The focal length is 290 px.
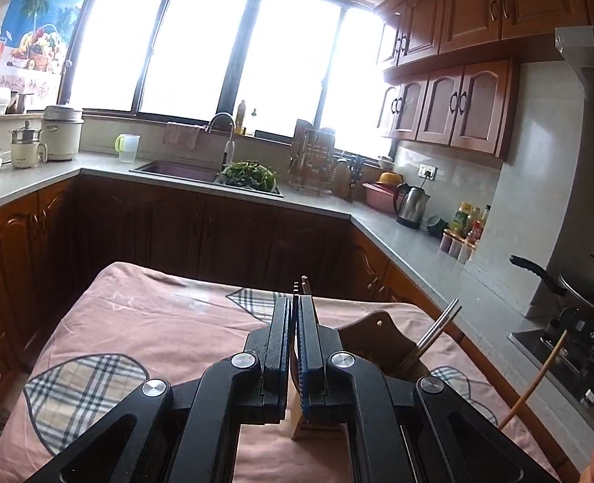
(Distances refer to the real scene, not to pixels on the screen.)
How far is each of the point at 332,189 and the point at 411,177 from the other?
1.941 feet

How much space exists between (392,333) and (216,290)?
16.02 inches

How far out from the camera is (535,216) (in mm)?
725

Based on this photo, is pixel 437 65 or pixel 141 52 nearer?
pixel 437 65

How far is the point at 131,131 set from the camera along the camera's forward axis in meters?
1.610

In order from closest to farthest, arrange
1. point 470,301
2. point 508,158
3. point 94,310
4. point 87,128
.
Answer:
point 94,310 < point 470,301 < point 508,158 < point 87,128

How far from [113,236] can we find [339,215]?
1178mm

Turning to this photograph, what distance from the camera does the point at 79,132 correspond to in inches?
47.99

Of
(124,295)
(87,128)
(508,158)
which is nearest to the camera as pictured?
(124,295)

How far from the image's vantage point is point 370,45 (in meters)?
1.830

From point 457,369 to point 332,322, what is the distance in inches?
11.84

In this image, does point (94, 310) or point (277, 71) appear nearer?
point (94, 310)

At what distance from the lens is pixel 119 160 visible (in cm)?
145.2

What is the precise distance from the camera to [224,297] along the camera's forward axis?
603 millimetres

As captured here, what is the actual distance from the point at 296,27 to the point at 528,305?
218.2 cm

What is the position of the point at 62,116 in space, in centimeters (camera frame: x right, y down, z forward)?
(-123.6, -64.7, 105.2)

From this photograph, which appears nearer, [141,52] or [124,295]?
[124,295]

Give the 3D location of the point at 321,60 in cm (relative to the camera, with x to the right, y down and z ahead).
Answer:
(19.2, -133.4, 184.3)

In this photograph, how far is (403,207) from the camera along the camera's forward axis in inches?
61.51

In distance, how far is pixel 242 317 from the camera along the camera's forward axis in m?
0.553

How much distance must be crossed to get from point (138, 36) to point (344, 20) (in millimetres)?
1575

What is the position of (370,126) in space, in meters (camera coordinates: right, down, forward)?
(0.542, -0.837, 1.966)

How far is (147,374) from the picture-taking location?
13.74 inches
